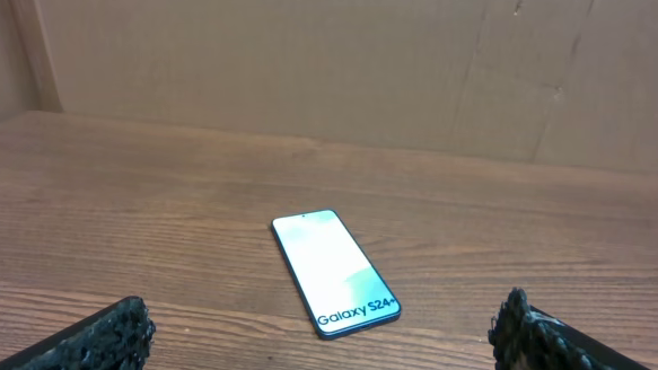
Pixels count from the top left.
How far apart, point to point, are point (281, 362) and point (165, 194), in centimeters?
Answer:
Around 26.9 cm
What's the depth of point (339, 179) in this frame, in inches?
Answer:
Around 20.1 in
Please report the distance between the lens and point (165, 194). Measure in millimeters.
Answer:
Around 442 mm
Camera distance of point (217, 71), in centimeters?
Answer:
Around 58.8 cm
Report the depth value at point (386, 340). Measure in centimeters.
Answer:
Around 28.9 cm
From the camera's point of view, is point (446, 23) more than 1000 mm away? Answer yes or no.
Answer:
No
